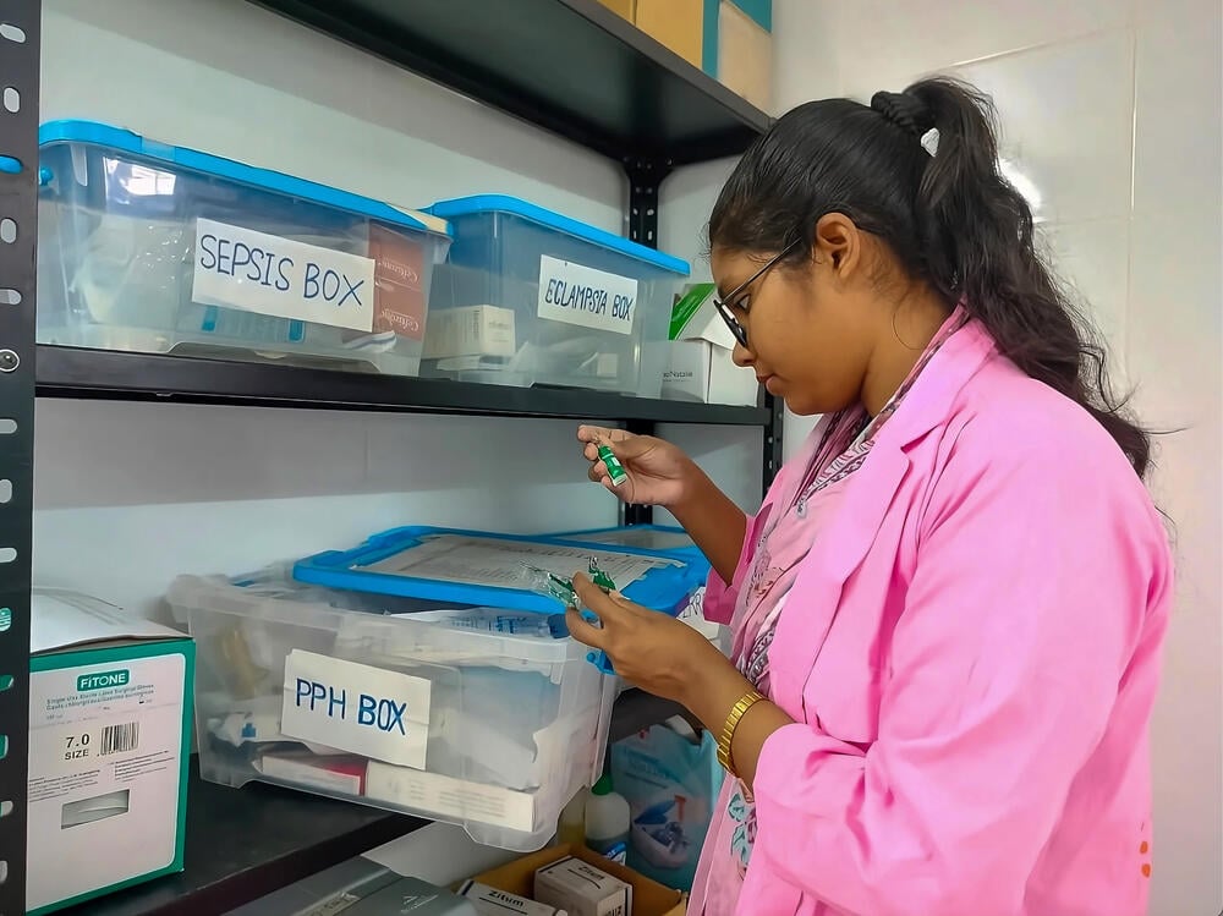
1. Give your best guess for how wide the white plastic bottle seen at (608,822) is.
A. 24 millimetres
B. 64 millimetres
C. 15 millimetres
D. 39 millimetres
B
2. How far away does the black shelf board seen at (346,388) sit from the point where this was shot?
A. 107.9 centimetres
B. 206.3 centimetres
A
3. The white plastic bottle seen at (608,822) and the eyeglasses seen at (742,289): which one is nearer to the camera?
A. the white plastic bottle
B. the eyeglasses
B
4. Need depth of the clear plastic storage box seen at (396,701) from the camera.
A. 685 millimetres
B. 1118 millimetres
B
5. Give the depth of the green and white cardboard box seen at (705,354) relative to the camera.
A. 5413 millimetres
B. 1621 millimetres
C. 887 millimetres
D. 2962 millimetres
B
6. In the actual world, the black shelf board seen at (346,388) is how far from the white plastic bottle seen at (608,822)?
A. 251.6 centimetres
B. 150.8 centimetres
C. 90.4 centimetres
C
